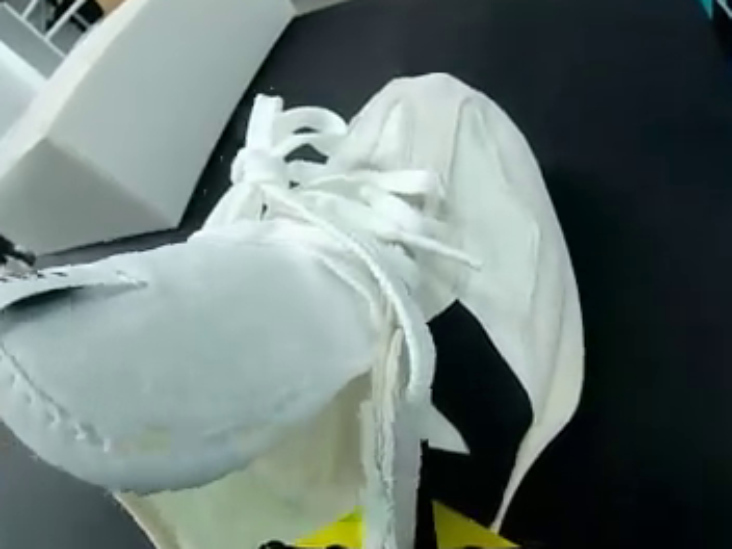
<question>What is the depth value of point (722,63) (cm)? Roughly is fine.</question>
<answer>20 centimeters</answer>
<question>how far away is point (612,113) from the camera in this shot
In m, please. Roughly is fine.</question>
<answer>0.21 meters</answer>
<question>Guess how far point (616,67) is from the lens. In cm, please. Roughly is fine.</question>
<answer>23 centimeters</answer>
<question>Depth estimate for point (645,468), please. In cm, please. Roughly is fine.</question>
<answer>13 centimeters</answer>
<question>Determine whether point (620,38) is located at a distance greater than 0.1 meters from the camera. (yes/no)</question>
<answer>yes</answer>
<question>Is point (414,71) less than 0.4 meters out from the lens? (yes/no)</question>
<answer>yes</answer>
